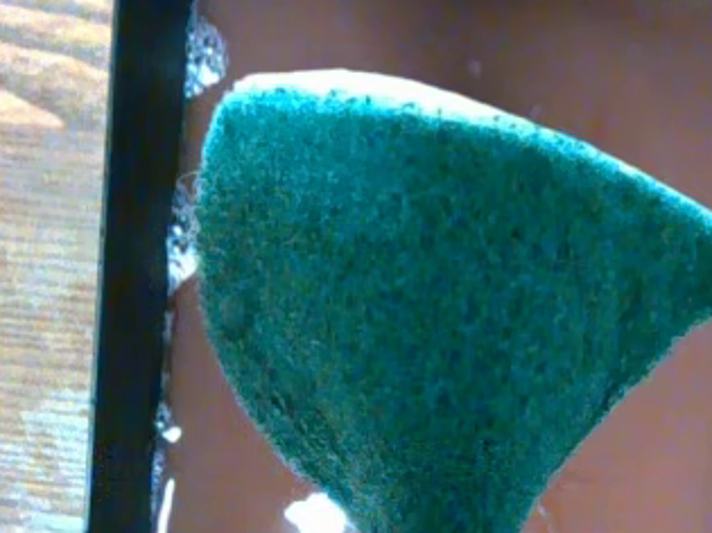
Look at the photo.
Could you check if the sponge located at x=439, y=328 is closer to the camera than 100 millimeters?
Yes.
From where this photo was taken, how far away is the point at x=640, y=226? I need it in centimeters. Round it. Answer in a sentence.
The point at x=640, y=226 is at a depth of 8 centimeters.
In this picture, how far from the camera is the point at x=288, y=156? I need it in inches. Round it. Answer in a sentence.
The point at x=288, y=156 appears at a camera distance of 3 inches.
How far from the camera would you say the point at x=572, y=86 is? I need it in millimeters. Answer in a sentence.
The z-distance from the camera to the point at x=572, y=86 is 204 millimeters.
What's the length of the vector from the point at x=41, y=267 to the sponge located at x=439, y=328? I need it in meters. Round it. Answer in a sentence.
A string stretched from the point at x=41, y=267 to the sponge located at x=439, y=328 would measure 0.19 meters.
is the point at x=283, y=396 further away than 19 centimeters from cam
No.
